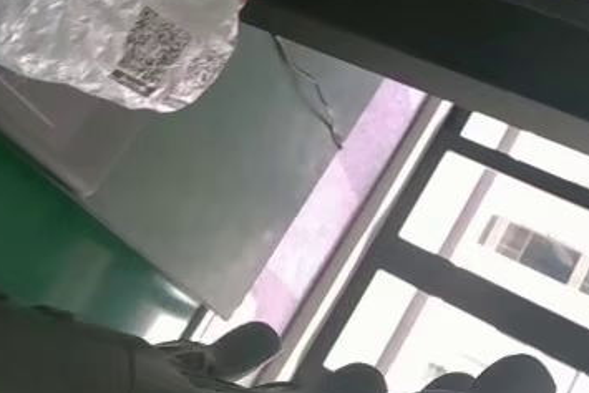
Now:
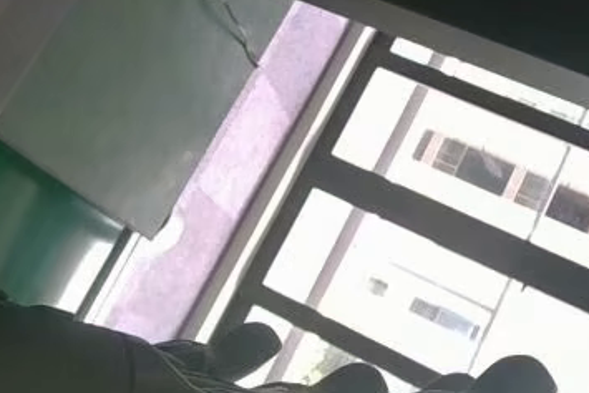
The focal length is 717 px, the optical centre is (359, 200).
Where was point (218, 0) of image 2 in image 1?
[309, 82]
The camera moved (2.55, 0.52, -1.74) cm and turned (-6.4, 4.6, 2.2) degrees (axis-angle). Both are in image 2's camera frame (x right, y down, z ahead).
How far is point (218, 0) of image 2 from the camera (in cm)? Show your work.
Same point in image 1: (309, 82)
Lens distortion: small
Corrected for the turn = (309, 82) rotated by (6.4, -4.6, -2.2) degrees = (242, 0)
Disparity in x = 242 - 218 = 24 px
Pixels from centre = 242 - 359 = -117 px
Depth = (focal length · move right - pixels from centre · move ahead) / disparity = (717 · 2.55 - (-117) · (-1.74)) / 24 = (1828.35 - 203.58) / 24 = 1624.77 / 24 = 67.7 cm
